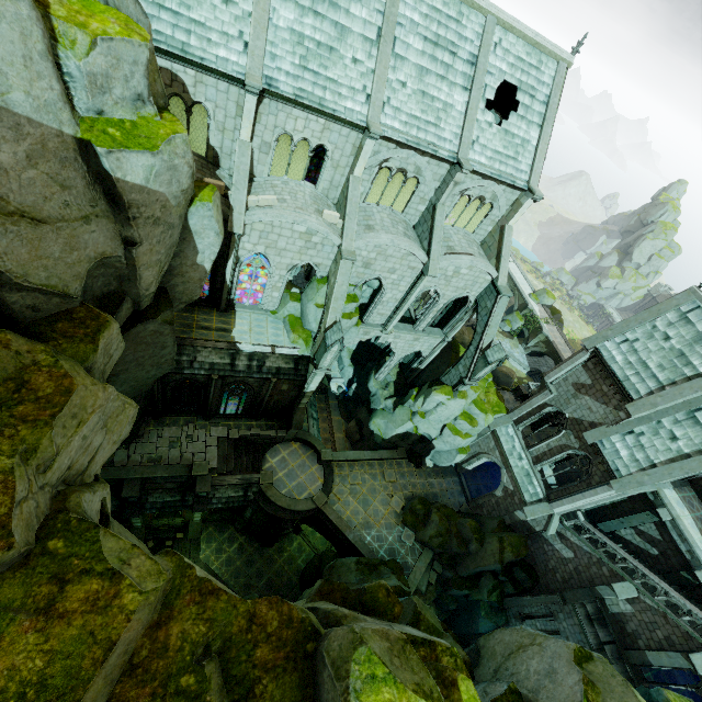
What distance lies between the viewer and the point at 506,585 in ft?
86.6

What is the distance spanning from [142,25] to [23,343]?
9037 mm

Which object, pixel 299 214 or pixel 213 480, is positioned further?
pixel 213 480

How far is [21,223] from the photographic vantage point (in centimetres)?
820

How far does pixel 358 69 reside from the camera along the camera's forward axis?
17406 mm

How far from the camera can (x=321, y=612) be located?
11352 mm

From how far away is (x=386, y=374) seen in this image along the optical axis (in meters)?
32.6

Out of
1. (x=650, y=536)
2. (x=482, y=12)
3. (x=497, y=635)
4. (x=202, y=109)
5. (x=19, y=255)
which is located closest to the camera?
(x=19, y=255)

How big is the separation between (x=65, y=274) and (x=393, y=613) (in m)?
15.4

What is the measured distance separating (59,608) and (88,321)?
729cm

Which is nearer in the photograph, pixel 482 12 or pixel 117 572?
pixel 117 572

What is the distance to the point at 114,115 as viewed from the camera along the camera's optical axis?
29.1 feet

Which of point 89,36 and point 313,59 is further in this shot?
point 313,59

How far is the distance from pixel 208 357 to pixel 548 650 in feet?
69.6

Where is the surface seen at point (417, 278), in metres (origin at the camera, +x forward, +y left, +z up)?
(23.08, -4.36, 4.80)

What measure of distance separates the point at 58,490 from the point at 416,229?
22316 mm

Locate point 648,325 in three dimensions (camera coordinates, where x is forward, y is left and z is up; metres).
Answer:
(21.31, -18.08, 1.57)

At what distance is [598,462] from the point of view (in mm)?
22359

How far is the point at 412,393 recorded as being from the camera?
29.6 meters

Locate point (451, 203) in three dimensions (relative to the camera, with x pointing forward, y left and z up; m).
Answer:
(23.05, -6.59, 9.69)

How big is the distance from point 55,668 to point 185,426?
1886 cm

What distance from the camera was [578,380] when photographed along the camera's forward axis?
24.1 metres

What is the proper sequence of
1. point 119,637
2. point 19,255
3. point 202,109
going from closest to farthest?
1. point 119,637
2. point 19,255
3. point 202,109
